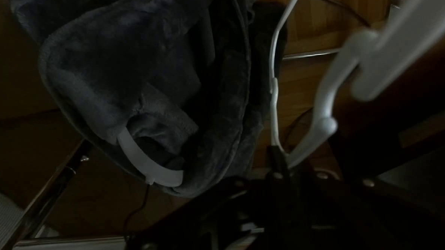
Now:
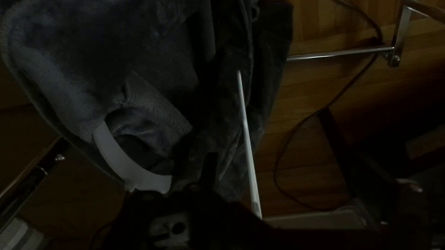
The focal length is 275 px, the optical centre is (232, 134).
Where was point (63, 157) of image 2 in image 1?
[87, 158]
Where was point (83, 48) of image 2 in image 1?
[107, 67]
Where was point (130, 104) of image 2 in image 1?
[145, 110]
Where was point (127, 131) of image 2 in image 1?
[143, 134]
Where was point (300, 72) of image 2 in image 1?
[296, 69]
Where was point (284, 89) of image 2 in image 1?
[282, 87]
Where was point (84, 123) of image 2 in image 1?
[110, 129]
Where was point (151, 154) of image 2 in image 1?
[164, 152]
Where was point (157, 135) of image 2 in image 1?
[168, 136]
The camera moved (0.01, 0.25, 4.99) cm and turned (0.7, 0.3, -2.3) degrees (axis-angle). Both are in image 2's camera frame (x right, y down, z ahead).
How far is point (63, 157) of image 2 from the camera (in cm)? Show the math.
Same point in image 1: (87, 158)
Lens distortion: small
Corrected for the turn = (87, 158) rotated by (-0.7, -0.3, 2.3) degrees = (84, 156)
Disparity in x = 84 − 63 = 21 px
Pixels from centre = 84 − 232 = -148 px
Depth = (focal length × move right − pixels from centre × move ahead) / disparity = (275 × 0.01 − (-148) × 4.99) / 21 = (2.75 − (-738.52)) / 21 = 741.27 / 21 = 35.3 cm
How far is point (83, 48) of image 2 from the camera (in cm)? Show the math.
Same point in image 1: (107, 67)
Lens distortion: small
Corrected for the turn = (107, 67) rotated by (-0.7, -0.3, 2.3) degrees = (108, 65)
Disparity in x = 108 − 83 = 25 px
Pixels from centre = 108 − 232 = -124 px
Depth = (focal length × move right − pixels from centre × move ahead) / disparity = (275 × 0.01 − (-124) × 4.99) / 25 = (2.75 − (-618.76)) / 25 = 621.51 / 25 = 24.9 cm
